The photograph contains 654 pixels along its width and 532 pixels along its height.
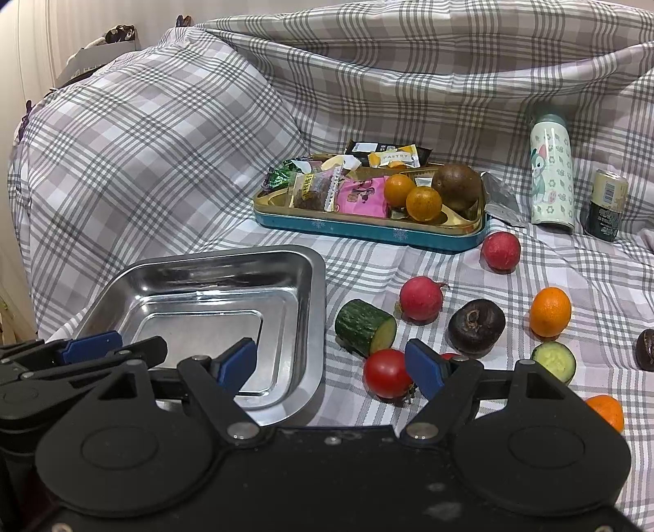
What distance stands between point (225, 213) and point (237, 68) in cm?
28.3

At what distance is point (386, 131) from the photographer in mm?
473

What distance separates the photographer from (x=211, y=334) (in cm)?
25.6

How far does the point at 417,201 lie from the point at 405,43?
29.7 cm

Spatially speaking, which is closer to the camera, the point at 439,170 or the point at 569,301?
the point at 569,301

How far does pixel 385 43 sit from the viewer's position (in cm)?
38.3

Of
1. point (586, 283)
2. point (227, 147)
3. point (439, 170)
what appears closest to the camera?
point (586, 283)

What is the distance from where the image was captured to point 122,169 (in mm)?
312

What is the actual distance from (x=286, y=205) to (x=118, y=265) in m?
0.248

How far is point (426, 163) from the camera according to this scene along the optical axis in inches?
16.98

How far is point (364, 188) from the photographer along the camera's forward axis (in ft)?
1.186

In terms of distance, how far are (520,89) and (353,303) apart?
36.3 centimetres

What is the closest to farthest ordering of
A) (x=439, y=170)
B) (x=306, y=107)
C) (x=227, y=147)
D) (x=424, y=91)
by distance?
1. (x=439, y=170)
2. (x=424, y=91)
3. (x=227, y=147)
4. (x=306, y=107)

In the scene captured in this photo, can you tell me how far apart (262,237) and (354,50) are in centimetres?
35.6

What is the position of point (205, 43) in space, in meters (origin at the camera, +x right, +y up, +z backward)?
(-0.258, 0.446, -0.443)

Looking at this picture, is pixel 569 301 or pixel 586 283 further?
pixel 586 283

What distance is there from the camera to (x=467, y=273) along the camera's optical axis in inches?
11.12

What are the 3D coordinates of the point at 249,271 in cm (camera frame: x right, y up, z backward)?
(-8.5, -0.3, -29.5)

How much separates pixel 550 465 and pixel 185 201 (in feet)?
1.453

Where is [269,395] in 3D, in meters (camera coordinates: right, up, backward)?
(-0.047, -0.092, -0.204)

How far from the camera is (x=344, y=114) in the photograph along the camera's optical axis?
0.482 m

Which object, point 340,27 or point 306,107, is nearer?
point 340,27

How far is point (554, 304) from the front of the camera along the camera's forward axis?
0.628 ft
